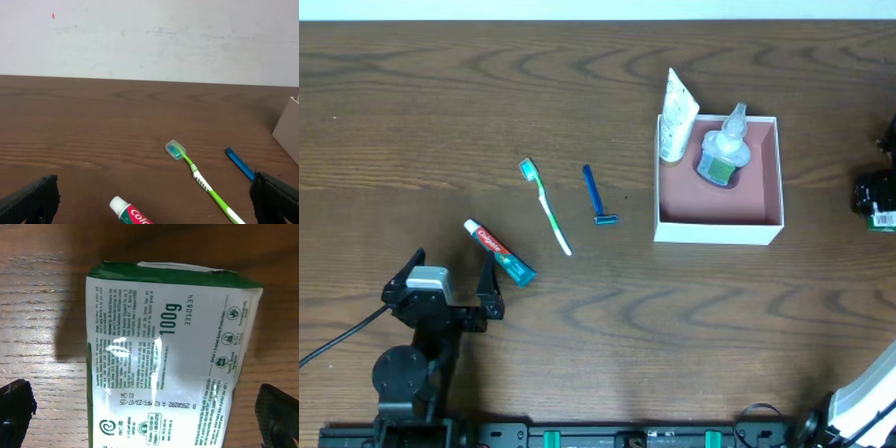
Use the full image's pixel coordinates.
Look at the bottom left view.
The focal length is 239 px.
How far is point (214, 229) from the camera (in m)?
0.092
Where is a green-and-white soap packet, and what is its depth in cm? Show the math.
Pixel: (164, 366)
Opposite edges: (87, 354), (245, 354)
Apparent size = 245 − 87 = 158 px
True size ≈ 5.3 cm
Depth = focal length × true size / apparent size = 239 × 5.3 / 158 = 8.0 cm
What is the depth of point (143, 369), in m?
0.081
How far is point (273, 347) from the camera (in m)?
0.109
